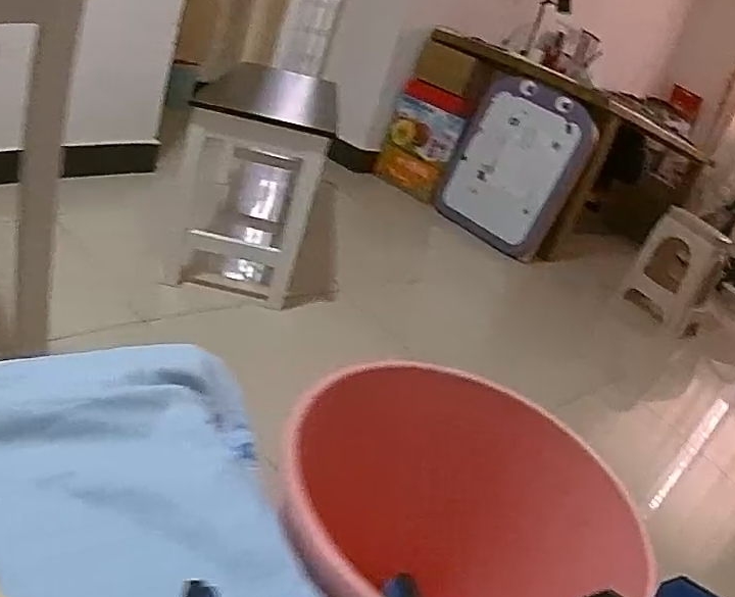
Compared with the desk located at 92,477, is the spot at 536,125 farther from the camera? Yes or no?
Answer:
yes
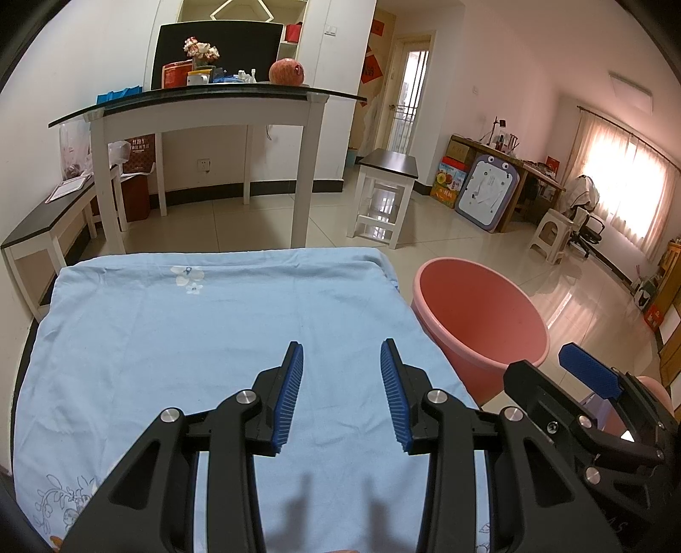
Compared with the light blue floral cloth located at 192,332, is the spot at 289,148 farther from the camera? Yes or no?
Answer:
yes
